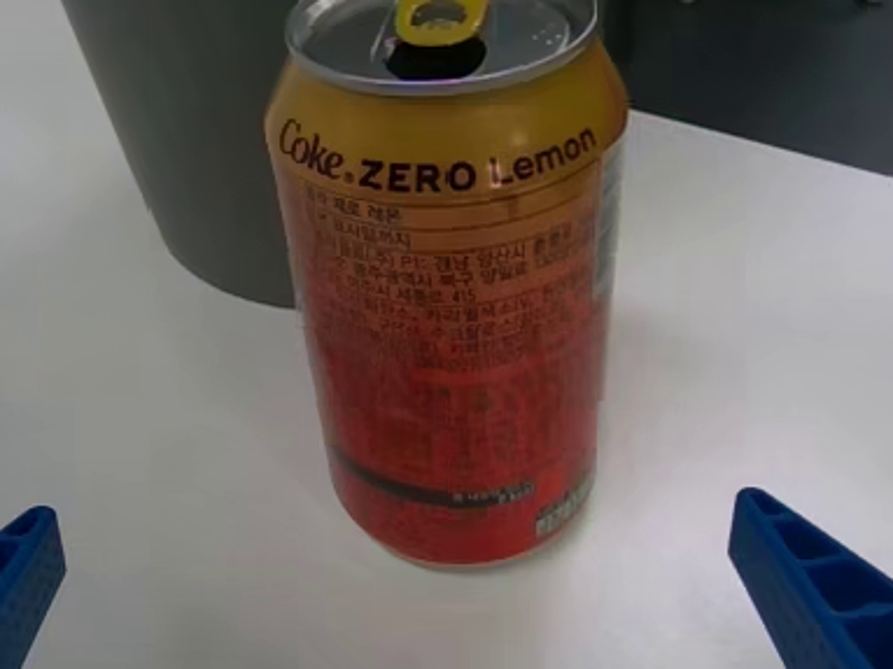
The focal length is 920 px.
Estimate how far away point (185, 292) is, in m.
0.304
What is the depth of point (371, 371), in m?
0.174
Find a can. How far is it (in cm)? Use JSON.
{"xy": [451, 182], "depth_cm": 14.6}
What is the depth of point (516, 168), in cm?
14.7
